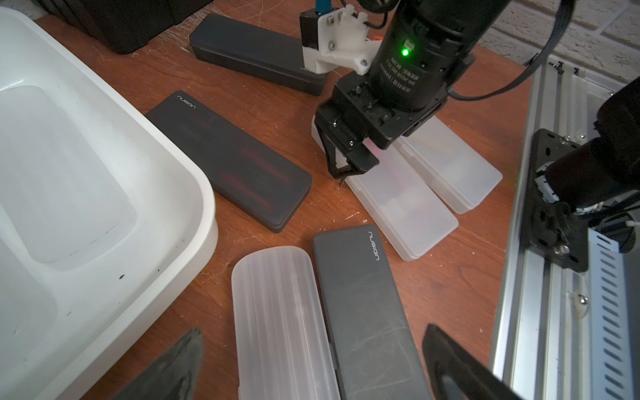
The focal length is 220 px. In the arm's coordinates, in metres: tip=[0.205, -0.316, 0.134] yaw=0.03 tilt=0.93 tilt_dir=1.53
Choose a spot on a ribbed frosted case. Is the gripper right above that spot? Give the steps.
Ribbed frosted case: at (277, 322)
Where the gripper would land: (303, 329)
Offset right in the picture ≈ -0.023 m
Offset up in the picture ≈ 0.005 m
Picture right, in the arm's axes = (cos(yaw), sin(yaw)) = (cos(0.03), sin(0.03)) = (1.000, 0.030)
Picture up, in the arm's axes = (-sin(yaw), cos(yaw)) = (-0.030, 1.000)
Move = offset right * picture right + offset up * picture up = -0.023 * (1.000, 0.030) + 0.005 * (-0.030, 1.000) = (-0.023, 0.004) m
Target = tip + move = (0.205, -0.316) + (-0.023, 0.004) = (0.182, -0.312) m
Distance to move = sqrt((-0.023)^2 + 0.004^2) = 0.023 m
Lined up (within 0.02 m)? 0.023 >= 0.02, so no
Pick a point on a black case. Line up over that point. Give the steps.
Black case: at (366, 312)
Where the gripper would land: (303, 329)
Offset right in the picture ≈ 0.054 m
Offset up in the picture ≈ 0.012 m
Picture right, in the arm's axes = (cos(yaw), sin(yaw)) = (cos(0.03), sin(0.03)) = (1.000, 0.030)
Picture up, in the arm's axes = (-sin(yaw), cos(yaw)) = (-0.030, 1.000)
Move = offset right * picture right + offset up * picture up = 0.054 * (1.000, 0.030) + 0.012 * (-0.030, 1.000) = (0.054, 0.014) m
Target = tip + move = (0.205, -0.316) + (0.054, 0.014) = (0.259, -0.302) m
Distance to move = sqrt(0.054^2 + 0.014^2) = 0.056 m
Lined up before moving (within 0.02 m)? 0.056 >= 0.02, so no
